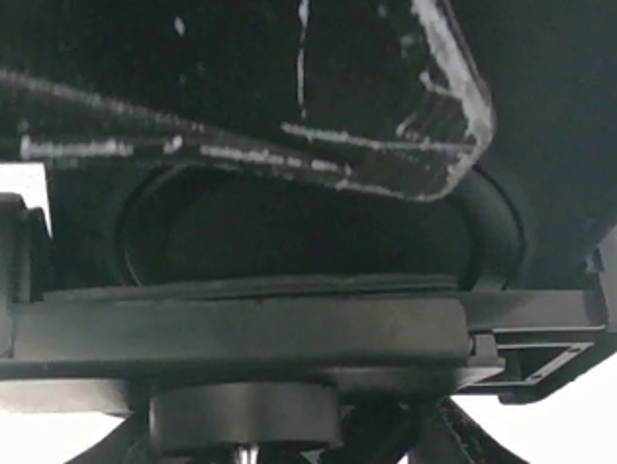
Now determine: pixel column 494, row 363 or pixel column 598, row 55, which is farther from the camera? pixel column 494, row 363
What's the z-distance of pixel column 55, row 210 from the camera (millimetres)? 99 millimetres
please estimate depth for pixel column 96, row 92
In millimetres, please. 71 millimetres
